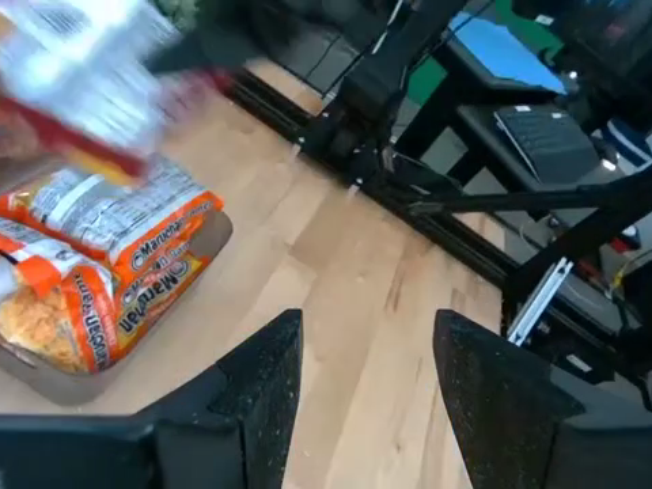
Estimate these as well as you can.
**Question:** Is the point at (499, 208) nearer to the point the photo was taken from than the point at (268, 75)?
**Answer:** Yes.

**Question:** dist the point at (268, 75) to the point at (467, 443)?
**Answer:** Roughly 29.9 inches in a straight line.

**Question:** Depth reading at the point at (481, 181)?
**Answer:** 39.9 inches, roughly.

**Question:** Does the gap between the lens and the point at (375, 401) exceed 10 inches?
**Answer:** Yes.

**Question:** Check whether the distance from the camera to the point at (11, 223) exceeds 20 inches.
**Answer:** No.

